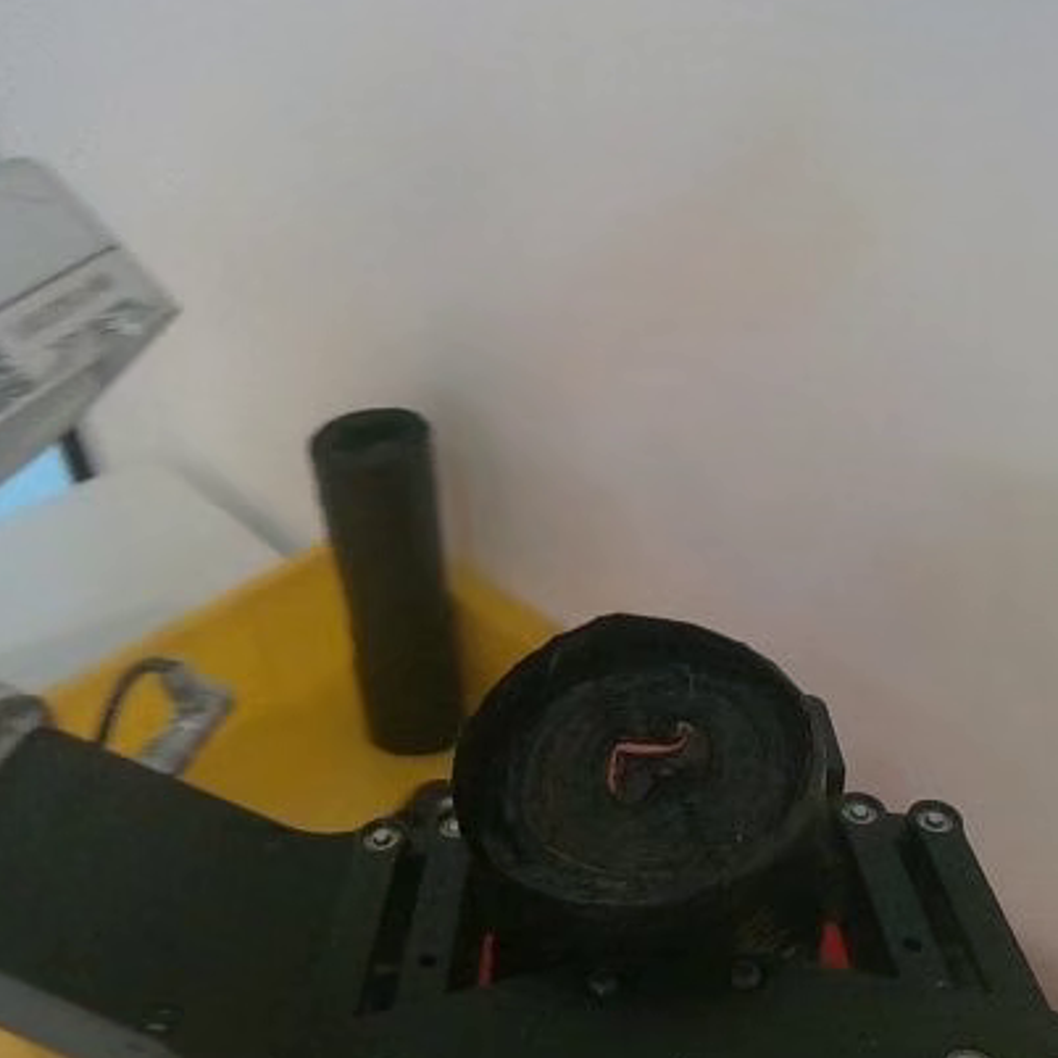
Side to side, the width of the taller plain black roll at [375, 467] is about 3.8 cm.
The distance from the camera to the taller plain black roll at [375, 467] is 37.7 cm.
